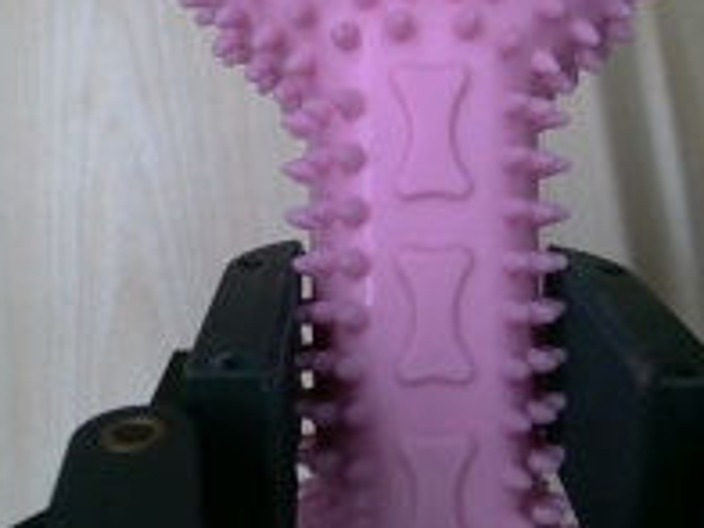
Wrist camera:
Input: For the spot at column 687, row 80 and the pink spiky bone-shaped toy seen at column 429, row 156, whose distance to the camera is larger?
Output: The spot at column 687, row 80, it's more distant.
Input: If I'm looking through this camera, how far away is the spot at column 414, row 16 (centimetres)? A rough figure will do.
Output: Looks like 7 cm.
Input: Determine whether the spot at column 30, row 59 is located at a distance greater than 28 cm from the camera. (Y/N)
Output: N.
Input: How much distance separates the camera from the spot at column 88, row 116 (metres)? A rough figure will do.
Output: Its depth is about 0.22 m.
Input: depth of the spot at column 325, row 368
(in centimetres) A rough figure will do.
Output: Its depth is about 8 cm.
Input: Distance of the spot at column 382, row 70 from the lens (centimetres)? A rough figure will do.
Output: It's roughly 7 cm from the lens.
